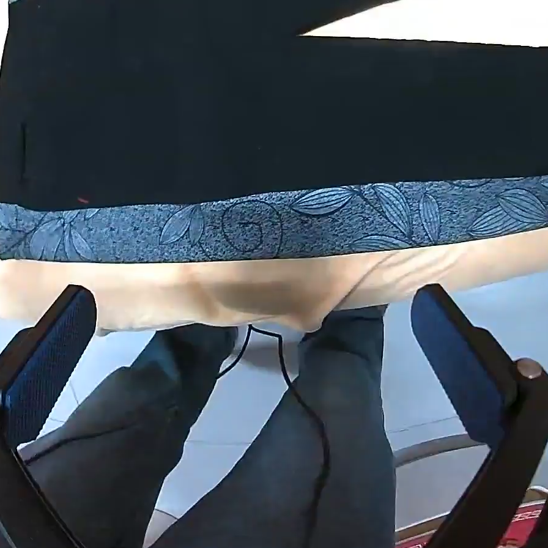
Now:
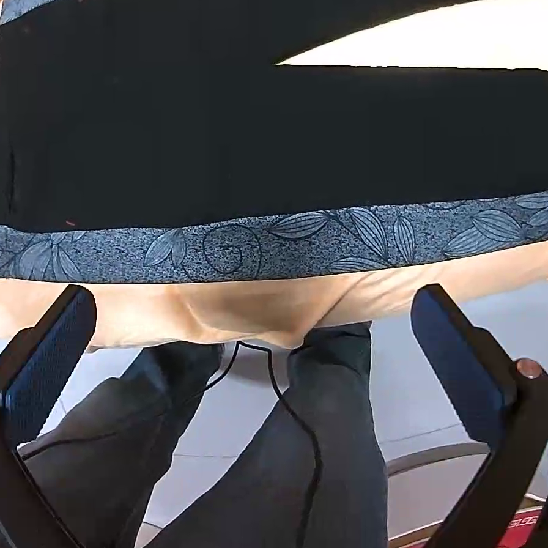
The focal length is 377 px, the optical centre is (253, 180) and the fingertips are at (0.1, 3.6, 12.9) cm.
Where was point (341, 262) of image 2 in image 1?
[365, 240]
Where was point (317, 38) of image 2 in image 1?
[338, 11]
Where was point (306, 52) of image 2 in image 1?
[328, 24]
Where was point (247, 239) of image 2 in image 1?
[267, 216]
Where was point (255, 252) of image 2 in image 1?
[276, 230]
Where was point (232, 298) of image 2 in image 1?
[250, 278]
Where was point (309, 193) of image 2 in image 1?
[332, 169]
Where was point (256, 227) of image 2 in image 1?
[277, 203]
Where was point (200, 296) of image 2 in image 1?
[217, 275]
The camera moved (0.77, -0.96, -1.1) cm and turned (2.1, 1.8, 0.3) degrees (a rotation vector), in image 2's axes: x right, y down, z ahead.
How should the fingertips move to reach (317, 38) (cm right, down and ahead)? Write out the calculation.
Match in image 1: (338, 11)
Lens distortion: too large to triangulate
Depth ≈ 32.6 cm
Right of the camera ≈ 5.9 cm
Down from the camera ≈ -13.1 cm
From the fingertips = (right, down, depth) - fingertips = (5.9, -13.1, 32.6) - (0.1, 3.6, 12.9) = (5.8, -16.7, 19.7) cm
Is that point where the fingertips would close? no
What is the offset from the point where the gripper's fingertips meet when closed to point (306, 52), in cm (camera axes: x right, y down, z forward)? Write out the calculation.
Match in image 1: (328, 24)
Lens distortion: too large to triangulate
Depth ≈ 32.6 cm
Right of the camera ≈ 4.8 cm
Down from the camera ≈ -11.7 cm
From the fingertips = (right, down, depth) - fingertips = (4.8, -11.7, 32.6) - (0.1, 3.6, 12.9) = (4.7, -15.3, 19.7) cm
Is that point where the fingertips would close? no
